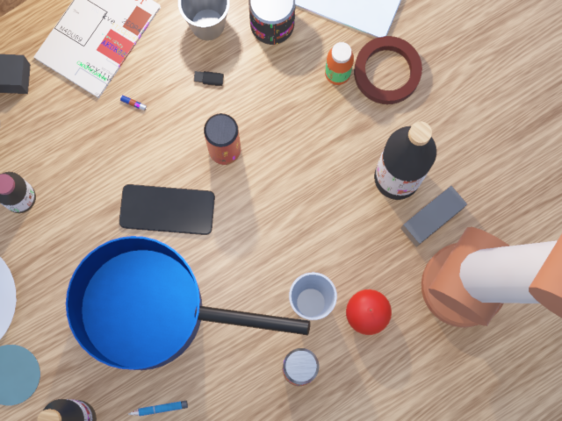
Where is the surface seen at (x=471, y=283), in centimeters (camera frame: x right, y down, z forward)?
(26.8, 10.3, 159.2)

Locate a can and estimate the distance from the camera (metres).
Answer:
(271, 19), 1.773 metres

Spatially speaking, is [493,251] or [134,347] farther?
[134,347]

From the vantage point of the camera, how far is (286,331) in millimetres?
1663

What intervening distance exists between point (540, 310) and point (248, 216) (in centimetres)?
49.1

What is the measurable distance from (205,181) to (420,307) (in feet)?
1.315

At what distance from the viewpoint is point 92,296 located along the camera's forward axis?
180.2 cm

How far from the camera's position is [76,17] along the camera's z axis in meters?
1.876

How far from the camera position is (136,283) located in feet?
5.923

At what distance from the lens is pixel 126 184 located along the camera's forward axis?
6.006 feet

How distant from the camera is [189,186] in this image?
1.838 metres

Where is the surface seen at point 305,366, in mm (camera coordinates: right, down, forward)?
(35, 228, 1655)

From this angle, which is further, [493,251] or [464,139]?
[464,139]

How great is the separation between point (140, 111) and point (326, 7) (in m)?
0.354

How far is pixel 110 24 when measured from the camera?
1.874 m

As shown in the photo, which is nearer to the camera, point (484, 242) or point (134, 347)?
point (484, 242)

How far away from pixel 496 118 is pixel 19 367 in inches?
34.07

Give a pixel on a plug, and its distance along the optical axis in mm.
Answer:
[209,78], 1856 mm

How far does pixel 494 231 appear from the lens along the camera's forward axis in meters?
1.827
